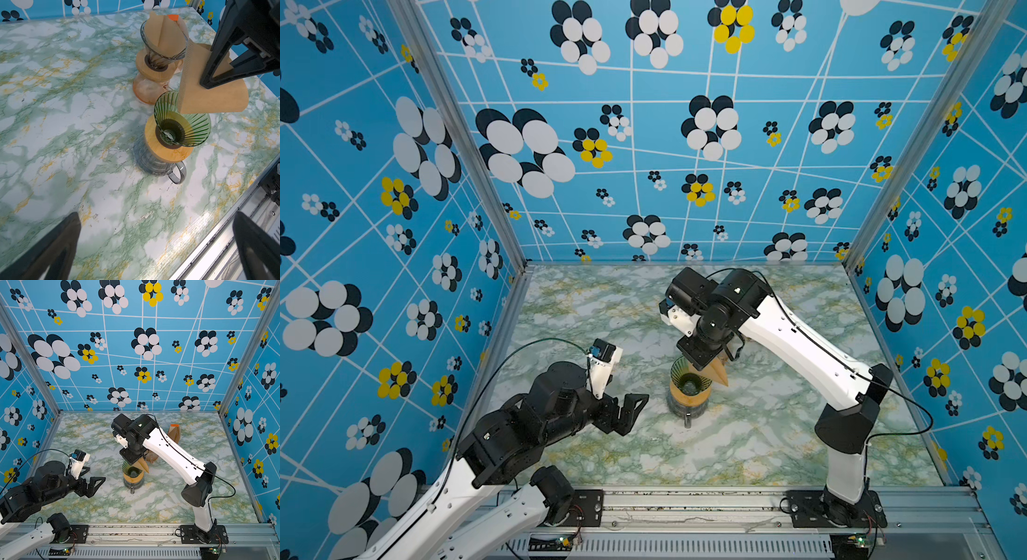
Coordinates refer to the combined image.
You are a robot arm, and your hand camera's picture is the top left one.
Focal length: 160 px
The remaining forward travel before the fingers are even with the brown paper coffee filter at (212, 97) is 14.3 centimetres.
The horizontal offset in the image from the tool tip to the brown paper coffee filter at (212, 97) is 7.8 centimetres right.
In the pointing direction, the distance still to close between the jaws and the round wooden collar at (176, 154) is 17.0 centimetres.
